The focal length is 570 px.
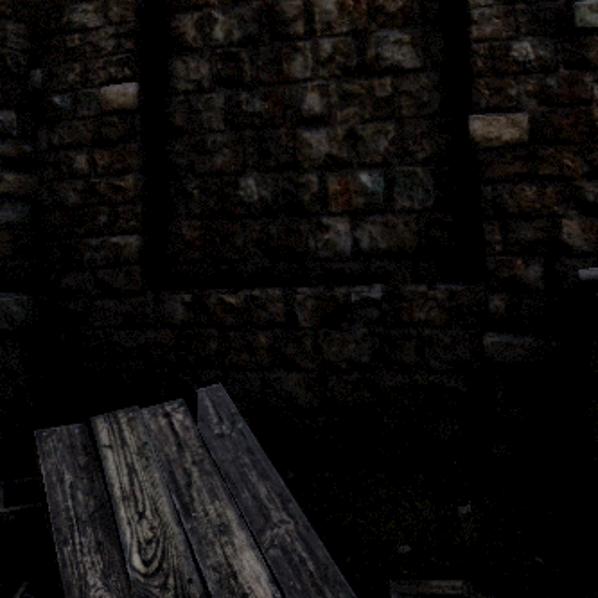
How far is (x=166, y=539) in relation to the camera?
147 inches

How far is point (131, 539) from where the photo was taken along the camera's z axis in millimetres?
3701

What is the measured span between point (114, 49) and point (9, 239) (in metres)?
2.37

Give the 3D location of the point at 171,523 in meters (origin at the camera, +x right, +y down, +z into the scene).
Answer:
(-0.81, 1.37, 3.81)

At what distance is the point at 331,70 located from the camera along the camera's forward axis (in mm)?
5769

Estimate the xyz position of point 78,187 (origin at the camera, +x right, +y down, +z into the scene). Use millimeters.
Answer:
(-2452, -1248, 6156)

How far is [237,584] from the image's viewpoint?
354cm

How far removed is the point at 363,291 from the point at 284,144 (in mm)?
1765

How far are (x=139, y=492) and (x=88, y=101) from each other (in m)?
4.23

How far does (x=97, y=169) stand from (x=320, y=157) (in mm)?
2441

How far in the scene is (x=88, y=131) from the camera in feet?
20.0

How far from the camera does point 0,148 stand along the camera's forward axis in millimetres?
5975

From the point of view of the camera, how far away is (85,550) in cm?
364

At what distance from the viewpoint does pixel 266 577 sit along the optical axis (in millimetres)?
3600

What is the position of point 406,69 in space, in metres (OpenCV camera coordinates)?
(1.09, -2.36, 5.62)

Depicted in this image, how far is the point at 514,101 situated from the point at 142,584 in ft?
15.5

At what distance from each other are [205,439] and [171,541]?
807 mm

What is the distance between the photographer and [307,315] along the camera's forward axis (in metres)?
5.77
